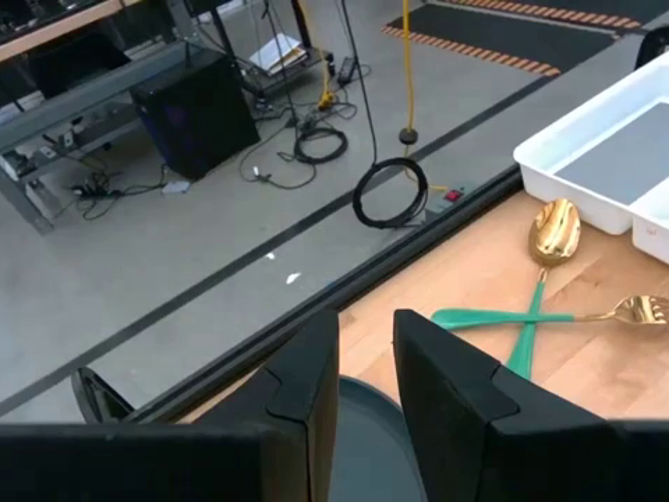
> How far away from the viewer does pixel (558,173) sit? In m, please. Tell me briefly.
Pixel (558,173) lies at roughly 0.477 meters from the camera.
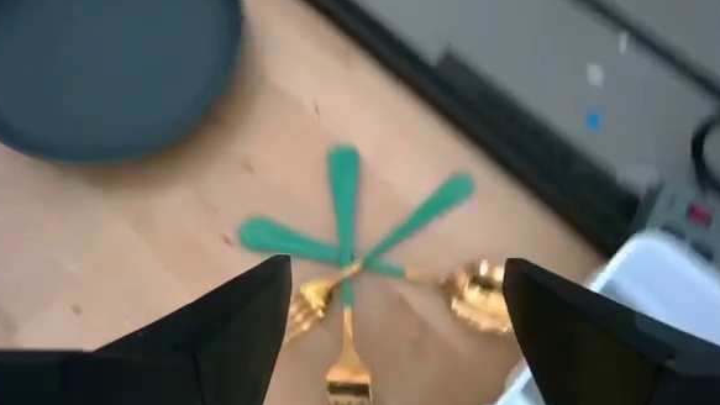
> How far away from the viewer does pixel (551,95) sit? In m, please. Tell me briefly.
Pixel (551,95) lies at roughly 0.285 meters from the camera.
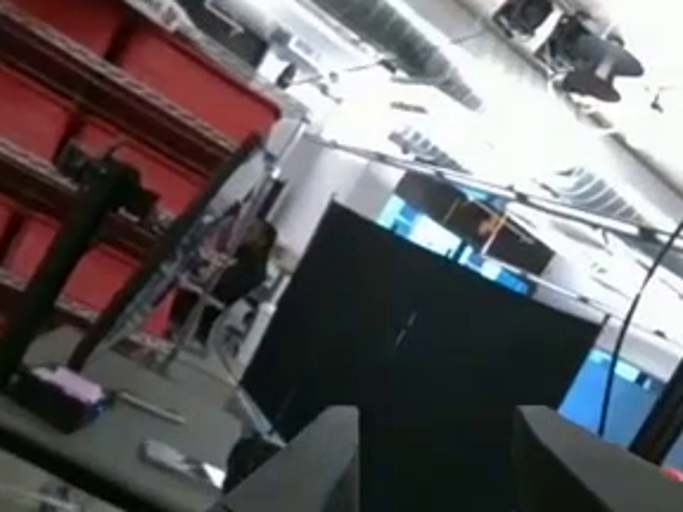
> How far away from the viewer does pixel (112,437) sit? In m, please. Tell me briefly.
Pixel (112,437) lies at roughly 1.218 meters from the camera.
